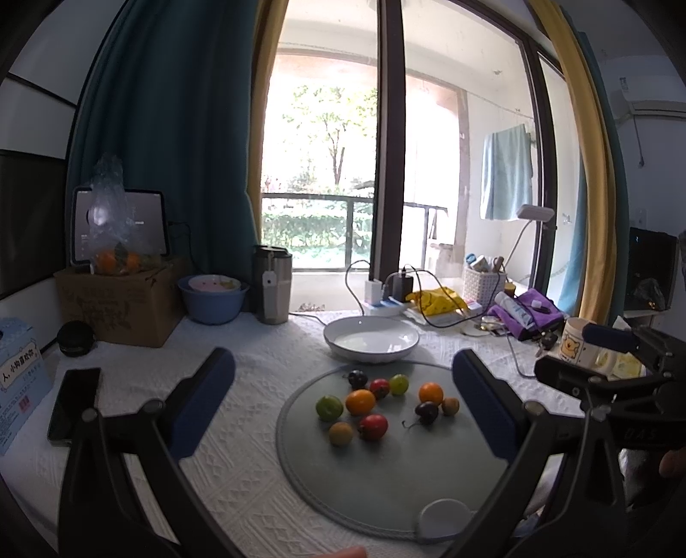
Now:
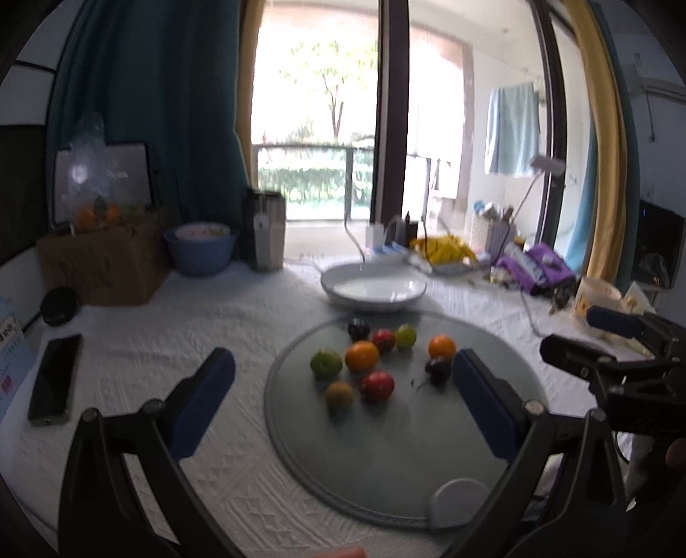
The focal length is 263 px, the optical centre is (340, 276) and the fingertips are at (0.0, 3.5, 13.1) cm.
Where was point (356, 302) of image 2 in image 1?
[356, 353]
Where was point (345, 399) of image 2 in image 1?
[346, 436]
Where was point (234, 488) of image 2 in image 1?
[251, 507]
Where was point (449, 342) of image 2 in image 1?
[438, 388]
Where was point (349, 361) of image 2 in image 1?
[349, 406]
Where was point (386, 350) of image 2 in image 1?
[382, 396]
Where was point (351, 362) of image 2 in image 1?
[351, 407]
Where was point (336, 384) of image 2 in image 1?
[338, 425]
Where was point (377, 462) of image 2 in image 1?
[374, 487]
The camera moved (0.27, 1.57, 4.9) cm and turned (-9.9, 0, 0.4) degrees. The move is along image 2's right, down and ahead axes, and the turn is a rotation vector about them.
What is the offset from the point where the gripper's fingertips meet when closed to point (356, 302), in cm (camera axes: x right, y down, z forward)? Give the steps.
Same point in image 1: (356, 353)
Lens distortion: small
Corrected for the turn = (356, 353) rotated by (9.9, 0, -0.4) degrees = (356, 305)
Parallax in y = 305 - 302 = 3 px, too small to triangulate
Depth ≈ 36.4 cm
Right of the camera = (x - centre x) × depth / focal length = (356 - 340) × 36.4 / 263 = 2.2 cm
Down from the camera = (y - centre y) × depth / focal length = (302 - 276) × 36.4 / 263 = 3.6 cm
From the fingertips = (right, down, depth) - fingertips = (2.2, 3.6, 36.4) - (0.0, 3.5, 13.1) = (2.2, 0.1, 23.3) cm
Between the fingers? no
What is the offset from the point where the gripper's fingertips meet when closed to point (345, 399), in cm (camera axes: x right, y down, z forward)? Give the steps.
Same point in image 1: (346, 436)
Lens distortion: too large to triangulate
Depth ≈ 21.3 cm
Right of the camera ≈ 0.4 cm
Down from the camera ≈ 10.8 cm
From the fingertips = (right, down, depth) - fingertips = (0.4, 10.8, 21.3) - (0.0, 3.5, 13.1) = (0.4, 7.3, 8.2) cm
Between the fingers? no
